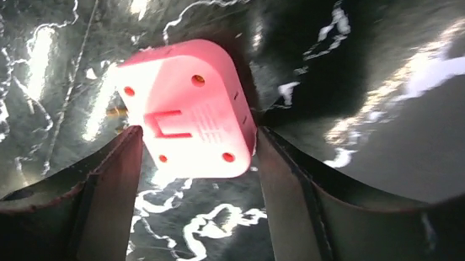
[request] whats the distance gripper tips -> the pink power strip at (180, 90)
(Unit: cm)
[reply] 2.7
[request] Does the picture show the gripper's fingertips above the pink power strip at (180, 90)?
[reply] no
